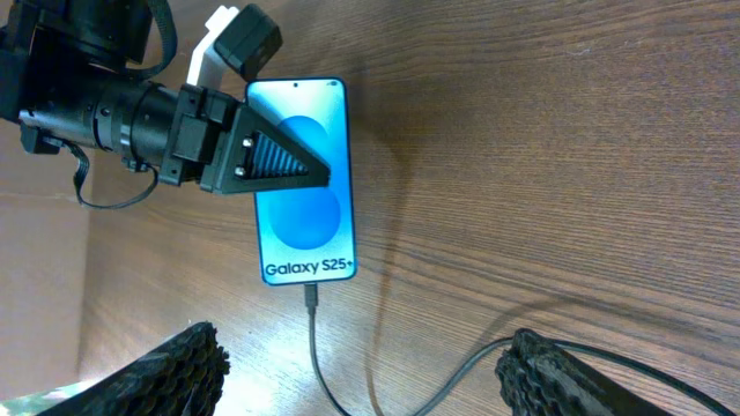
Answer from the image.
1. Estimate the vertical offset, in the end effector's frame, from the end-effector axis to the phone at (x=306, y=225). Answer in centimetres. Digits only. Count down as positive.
6.1
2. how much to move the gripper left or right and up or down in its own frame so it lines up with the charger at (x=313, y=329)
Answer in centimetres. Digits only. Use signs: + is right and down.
-5.1, 18.3
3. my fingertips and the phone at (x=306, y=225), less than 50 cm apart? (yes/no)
Yes.
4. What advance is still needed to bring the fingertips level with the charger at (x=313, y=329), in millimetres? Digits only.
203
